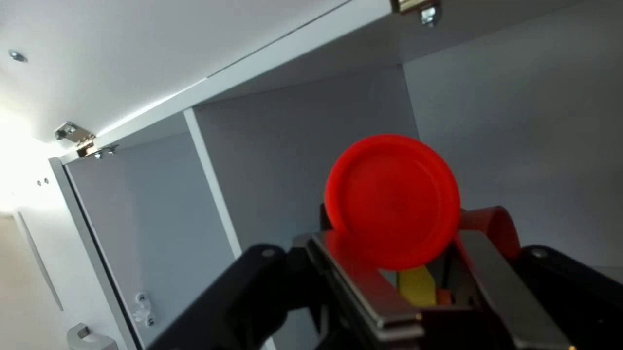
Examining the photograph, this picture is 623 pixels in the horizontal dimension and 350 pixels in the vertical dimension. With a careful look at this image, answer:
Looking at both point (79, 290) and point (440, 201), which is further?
point (79, 290)

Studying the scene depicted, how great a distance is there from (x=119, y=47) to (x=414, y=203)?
0.538 ft

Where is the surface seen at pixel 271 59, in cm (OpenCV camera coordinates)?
(-1.9, -5.2, 15.6)

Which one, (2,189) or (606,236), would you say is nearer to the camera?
(606,236)

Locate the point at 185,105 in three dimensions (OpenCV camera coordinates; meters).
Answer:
(-0.070, -0.039, 0.195)

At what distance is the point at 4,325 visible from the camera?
1.925 feet

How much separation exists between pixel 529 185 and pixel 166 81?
0.340 meters

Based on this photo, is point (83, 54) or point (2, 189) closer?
point (83, 54)

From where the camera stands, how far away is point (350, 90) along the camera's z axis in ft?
1.013

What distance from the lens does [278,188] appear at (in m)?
0.234

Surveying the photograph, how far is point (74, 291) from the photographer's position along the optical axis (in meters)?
0.456

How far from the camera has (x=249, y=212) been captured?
21.5 cm

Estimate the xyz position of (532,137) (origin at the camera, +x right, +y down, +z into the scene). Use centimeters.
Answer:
(20.9, -3.8, 34.1)

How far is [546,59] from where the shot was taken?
1.036ft

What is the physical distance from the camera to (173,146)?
0.442 meters

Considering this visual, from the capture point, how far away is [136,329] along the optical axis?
390 millimetres

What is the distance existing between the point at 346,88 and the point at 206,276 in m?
0.305

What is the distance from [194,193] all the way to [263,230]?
0.874 feet

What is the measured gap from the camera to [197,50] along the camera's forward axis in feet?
0.557

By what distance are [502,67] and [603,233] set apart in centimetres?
17.9

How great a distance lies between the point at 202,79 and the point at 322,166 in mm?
113

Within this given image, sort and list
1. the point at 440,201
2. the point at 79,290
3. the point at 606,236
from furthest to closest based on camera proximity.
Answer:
the point at 79,290, the point at 606,236, the point at 440,201

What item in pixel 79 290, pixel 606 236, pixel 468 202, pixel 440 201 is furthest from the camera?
pixel 79 290
